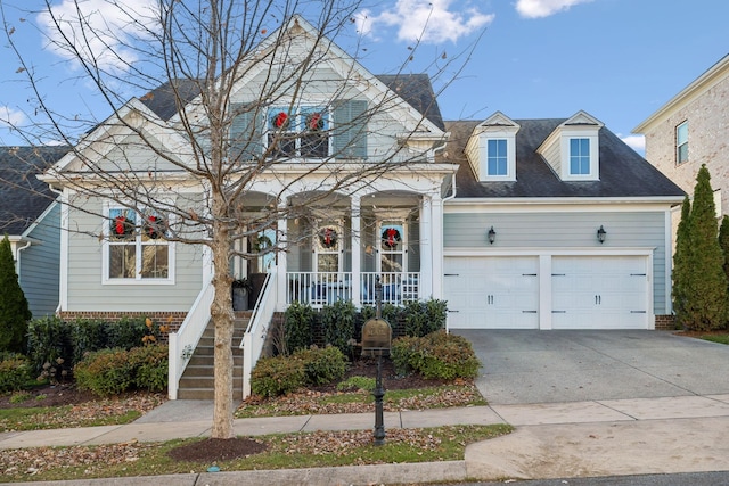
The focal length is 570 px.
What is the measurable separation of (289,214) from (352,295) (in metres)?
5.79

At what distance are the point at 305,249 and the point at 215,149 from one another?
26.5 feet

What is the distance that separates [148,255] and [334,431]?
26.7 ft

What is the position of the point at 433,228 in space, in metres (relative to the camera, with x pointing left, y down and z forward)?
(-1.48, -0.32, 12.23)

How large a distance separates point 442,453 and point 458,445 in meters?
0.37

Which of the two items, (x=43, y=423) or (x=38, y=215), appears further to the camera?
(x=38, y=215)

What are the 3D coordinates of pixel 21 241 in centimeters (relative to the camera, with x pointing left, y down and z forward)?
(873, -3, 1446)

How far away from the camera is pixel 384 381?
377 inches

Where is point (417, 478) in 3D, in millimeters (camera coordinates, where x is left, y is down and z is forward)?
(-489, 2179, 5258)

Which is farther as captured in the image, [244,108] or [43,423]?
[43,423]

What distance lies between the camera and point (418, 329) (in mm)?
11266

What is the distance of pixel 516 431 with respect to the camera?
648 cm

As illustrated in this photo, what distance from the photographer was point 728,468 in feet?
16.6

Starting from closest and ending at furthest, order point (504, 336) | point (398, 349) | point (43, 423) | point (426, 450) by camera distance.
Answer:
point (426, 450), point (43, 423), point (398, 349), point (504, 336)

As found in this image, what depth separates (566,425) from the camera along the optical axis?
668 centimetres

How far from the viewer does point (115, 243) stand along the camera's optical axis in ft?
42.8

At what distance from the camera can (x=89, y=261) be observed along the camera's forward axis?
1301cm

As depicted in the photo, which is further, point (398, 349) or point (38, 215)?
point (38, 215)

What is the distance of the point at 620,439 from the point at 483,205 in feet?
29.3

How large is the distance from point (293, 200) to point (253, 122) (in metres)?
7.50

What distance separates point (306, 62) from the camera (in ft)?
19.5

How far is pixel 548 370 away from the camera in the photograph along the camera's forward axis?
9.81 m

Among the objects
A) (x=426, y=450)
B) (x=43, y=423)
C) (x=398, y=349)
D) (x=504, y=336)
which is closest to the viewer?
(x=426, y=450)
